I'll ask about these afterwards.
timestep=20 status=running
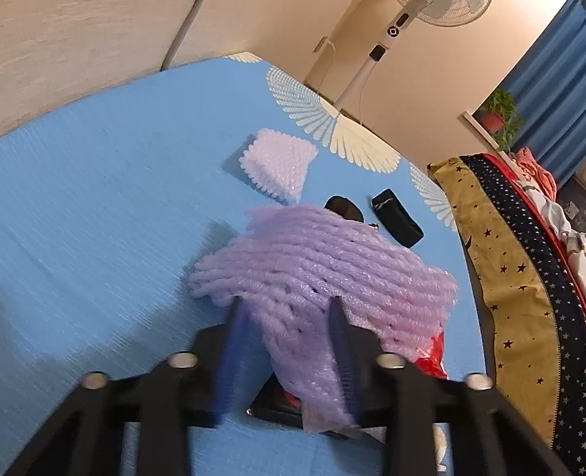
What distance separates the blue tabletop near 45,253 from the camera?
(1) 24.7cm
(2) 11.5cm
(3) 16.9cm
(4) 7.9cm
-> (2) 11.5cm
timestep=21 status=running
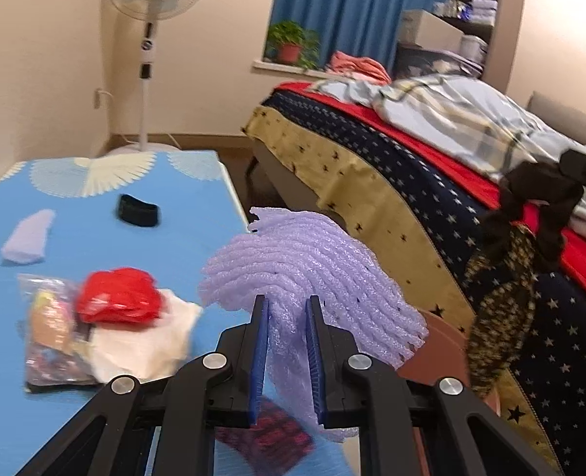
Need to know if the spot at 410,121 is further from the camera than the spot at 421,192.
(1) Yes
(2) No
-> (1) Yes
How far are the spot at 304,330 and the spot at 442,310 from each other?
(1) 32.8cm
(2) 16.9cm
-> (1) 32.8cm
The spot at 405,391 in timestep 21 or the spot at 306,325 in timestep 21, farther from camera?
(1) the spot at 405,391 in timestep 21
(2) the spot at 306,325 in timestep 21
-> (2) the spot at 306,325 in timestep 21
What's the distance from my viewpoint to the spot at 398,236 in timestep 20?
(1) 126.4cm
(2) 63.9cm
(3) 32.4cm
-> (3) 32.4cm
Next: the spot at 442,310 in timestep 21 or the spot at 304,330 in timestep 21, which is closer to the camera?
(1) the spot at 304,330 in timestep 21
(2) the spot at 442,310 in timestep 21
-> (1) the spot at 304,330 in timestep 21
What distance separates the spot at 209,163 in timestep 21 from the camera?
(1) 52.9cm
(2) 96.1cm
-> (1) 52.9cm
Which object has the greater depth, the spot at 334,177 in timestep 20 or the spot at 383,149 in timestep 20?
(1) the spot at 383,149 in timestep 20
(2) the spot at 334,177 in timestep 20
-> (1) the spot at 383,149 in timestep 20
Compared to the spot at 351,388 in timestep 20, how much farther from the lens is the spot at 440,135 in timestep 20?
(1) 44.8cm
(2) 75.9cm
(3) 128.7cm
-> (3) 128.7cm
